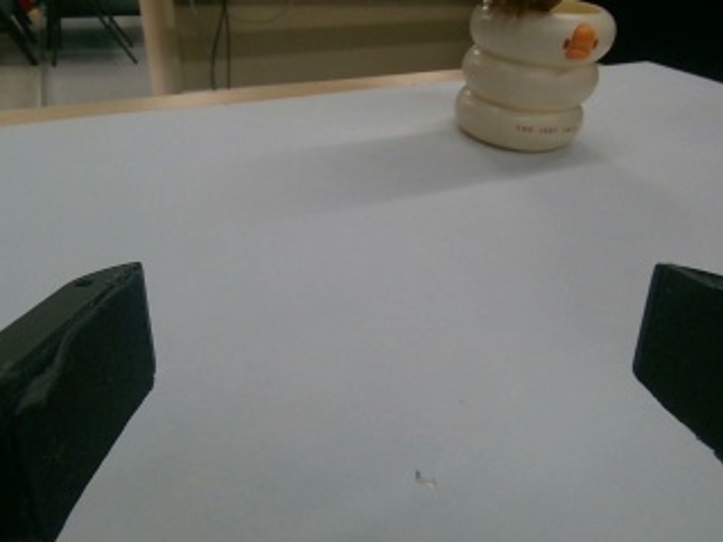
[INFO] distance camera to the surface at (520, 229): 12.0 inches
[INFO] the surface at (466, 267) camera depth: 10.6 inches
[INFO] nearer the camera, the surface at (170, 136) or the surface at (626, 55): The surface at (170, 136)
